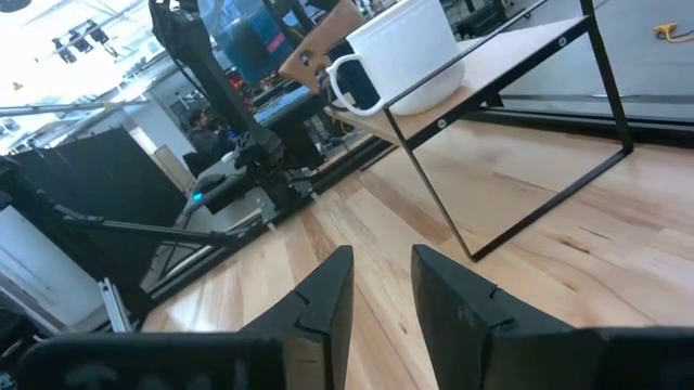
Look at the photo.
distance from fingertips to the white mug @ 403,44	9 inches.
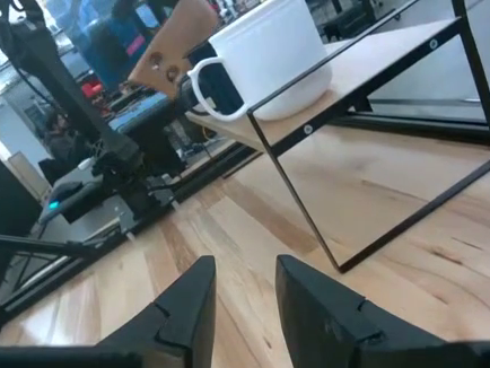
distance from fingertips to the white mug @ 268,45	9 inches.
